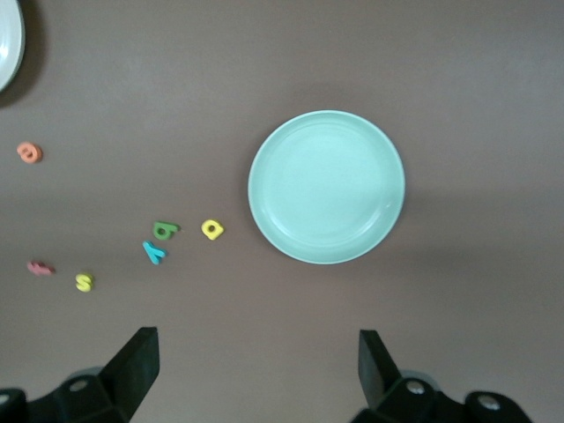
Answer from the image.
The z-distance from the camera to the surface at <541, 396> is 52.2 cm.
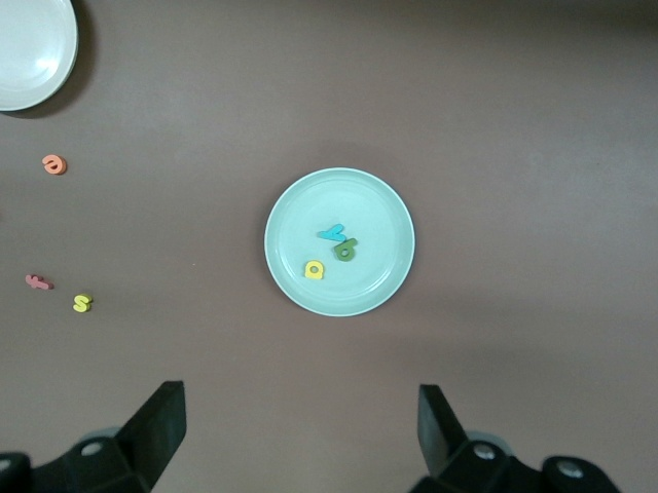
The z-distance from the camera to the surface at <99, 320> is 56.9 cm.
